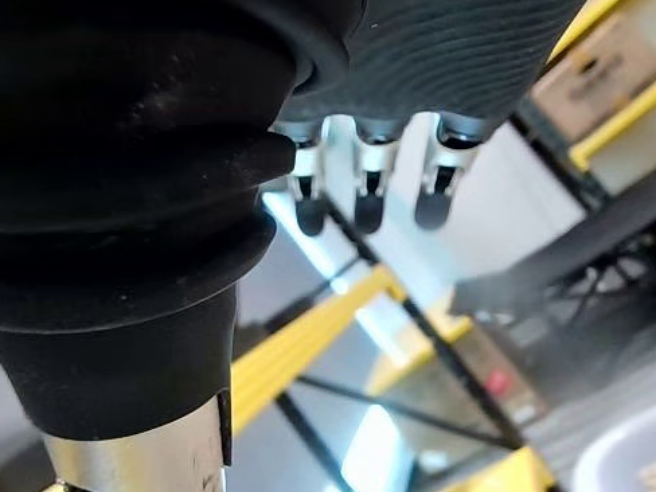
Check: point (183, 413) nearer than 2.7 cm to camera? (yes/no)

no

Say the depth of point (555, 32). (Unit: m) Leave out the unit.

0.080

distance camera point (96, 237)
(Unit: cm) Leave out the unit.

5.2

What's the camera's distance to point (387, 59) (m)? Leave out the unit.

0.081

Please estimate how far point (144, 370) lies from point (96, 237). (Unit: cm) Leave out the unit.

2.2

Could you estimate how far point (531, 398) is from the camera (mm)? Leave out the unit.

1091

